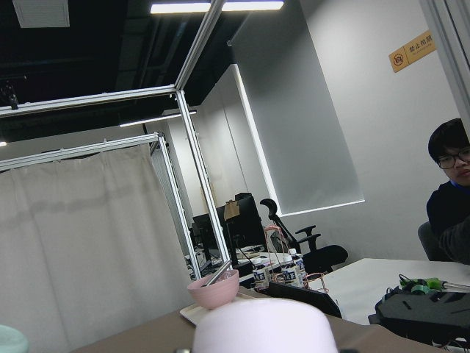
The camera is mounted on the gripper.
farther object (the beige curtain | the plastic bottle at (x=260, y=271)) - The beige curtain.
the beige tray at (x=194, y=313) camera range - 47.8 in.
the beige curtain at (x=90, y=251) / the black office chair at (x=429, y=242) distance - 65.7 in.
